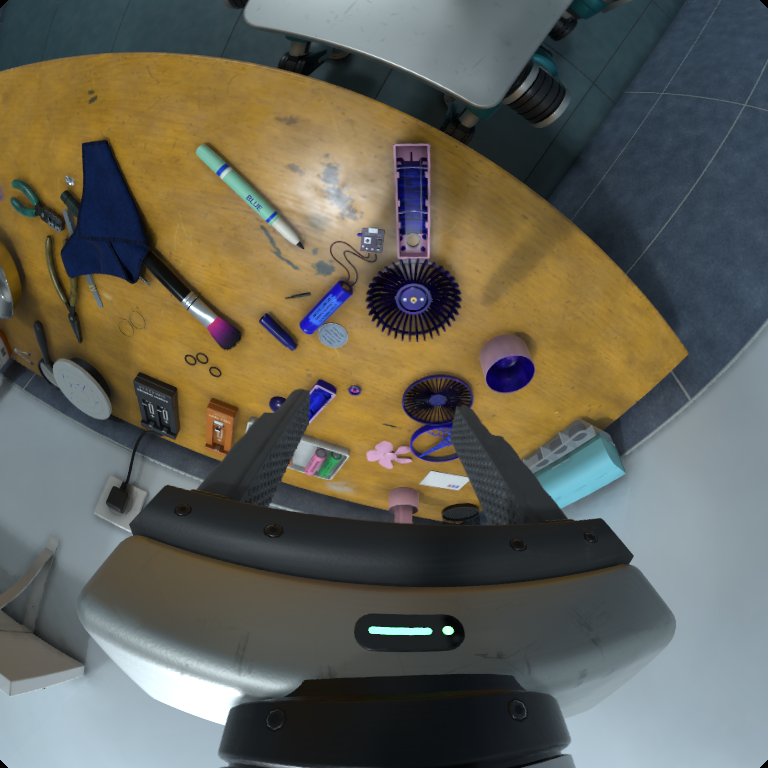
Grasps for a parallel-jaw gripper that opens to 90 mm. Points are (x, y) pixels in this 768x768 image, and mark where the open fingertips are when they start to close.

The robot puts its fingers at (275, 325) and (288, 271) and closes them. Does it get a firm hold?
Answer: No

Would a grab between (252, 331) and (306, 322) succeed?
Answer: No

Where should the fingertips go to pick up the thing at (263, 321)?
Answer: [[272, 338], [291, 319]]

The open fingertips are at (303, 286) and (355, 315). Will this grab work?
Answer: Yes

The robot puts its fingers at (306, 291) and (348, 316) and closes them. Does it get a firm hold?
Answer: Yes

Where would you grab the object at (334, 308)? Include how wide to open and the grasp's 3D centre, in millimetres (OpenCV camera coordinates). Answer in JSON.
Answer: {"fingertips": [[314, 287], [346, 312]], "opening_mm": 41, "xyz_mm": [-52, -81, 304]}

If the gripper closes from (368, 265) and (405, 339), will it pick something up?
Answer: Yes

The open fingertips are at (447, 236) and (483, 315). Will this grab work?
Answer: No

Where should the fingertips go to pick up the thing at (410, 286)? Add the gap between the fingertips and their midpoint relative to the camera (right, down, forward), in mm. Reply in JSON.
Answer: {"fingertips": [[363, 260], [443, 242]], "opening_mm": 72, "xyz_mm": [17, -116, 266]}

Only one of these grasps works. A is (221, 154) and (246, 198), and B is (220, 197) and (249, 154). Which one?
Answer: B

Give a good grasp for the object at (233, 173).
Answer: [[241, 207], [264, 180]]

